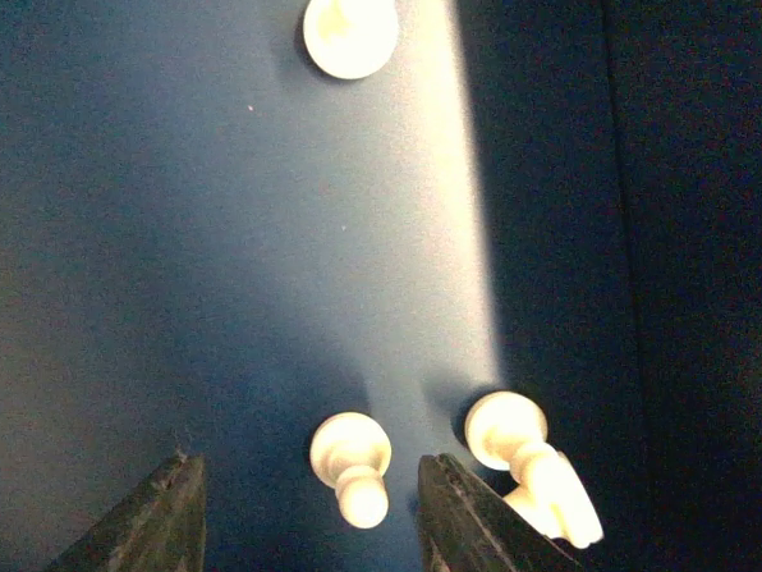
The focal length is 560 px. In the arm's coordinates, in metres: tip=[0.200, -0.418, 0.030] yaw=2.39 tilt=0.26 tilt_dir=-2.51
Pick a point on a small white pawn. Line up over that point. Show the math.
Small white pawn: pixel (352, 447)
Going straight down, the gripper lands at: (307, 446)
Offset right in the image ≈ 0.009 m
Offset up in the image ≈ 0.001 m
Image right, in the arm's axes = (cos(yaw), sin(yaw)) = (cos(2.39), sin(2.39)) = (-0.731, 0.683)
Image up, in the arm's axes = (-sin(yaw), cos(yaw)) = (-0.683, -0.731)
Move = offset right × image right + offset up × image up = 0.009 × (-0.731, 0.683) + 0.001 × (-0.683, -0.731) = (-0.007, 0.005) m
Target = tip + move = (0.200, -0.418) + (-0.007, 0.005) = (0.193, -0.413) m
Length of the move = √((-0.007)² + 0.005²) = 0.009 m
Already lined up (within 0.02 m)? 0.009 < 0.02, so yes
